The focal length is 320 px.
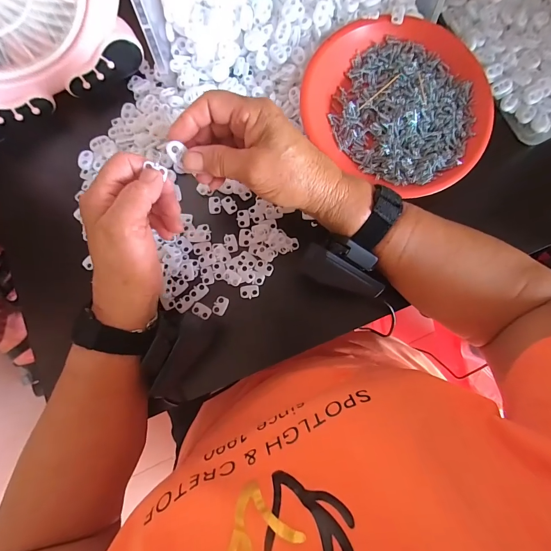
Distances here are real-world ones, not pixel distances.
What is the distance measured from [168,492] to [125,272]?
153mm

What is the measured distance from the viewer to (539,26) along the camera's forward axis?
0.358 meters

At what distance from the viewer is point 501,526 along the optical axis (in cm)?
14.2

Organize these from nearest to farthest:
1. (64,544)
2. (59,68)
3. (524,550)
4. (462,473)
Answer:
(524,550), (462,473), (64,544), (59,68)

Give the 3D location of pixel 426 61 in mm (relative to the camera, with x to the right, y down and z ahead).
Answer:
(163, -232, 346)

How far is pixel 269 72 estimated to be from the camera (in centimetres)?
34.7

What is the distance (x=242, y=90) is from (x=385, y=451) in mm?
356

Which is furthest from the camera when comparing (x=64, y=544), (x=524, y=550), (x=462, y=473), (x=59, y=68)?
(x=59, y=68)

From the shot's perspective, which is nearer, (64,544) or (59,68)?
(64,544)

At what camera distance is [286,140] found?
23.4 cm

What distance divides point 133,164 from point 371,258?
20.1 centimetres

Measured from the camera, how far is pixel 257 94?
0.346 metres

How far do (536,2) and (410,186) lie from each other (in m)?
0.280

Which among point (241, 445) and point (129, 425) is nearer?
point (241, 445)

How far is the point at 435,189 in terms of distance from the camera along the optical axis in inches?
12.54

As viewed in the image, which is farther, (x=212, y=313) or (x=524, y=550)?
(x=212, y=313)

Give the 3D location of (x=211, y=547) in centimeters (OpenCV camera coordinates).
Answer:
(-3.6, 15.4, 18.4)

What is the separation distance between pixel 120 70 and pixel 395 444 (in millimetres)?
430

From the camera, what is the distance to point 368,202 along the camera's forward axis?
254mm

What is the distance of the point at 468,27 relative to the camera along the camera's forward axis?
1.184 ft

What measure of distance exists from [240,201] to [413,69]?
9.24 inches

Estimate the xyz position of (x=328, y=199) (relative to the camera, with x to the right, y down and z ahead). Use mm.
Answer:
(42, -60, 253)

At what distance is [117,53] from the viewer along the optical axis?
1.101 ft
